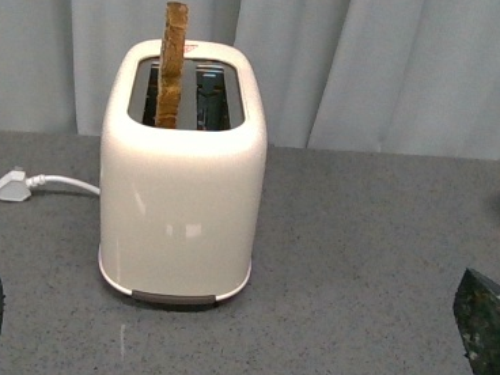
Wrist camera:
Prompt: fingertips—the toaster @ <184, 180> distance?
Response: The toaster @ <184, 180> is 0.288 m away.

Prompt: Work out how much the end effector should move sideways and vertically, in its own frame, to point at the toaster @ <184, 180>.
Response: It's 0.003 m left and 0.123 m down in the gripper's frame.

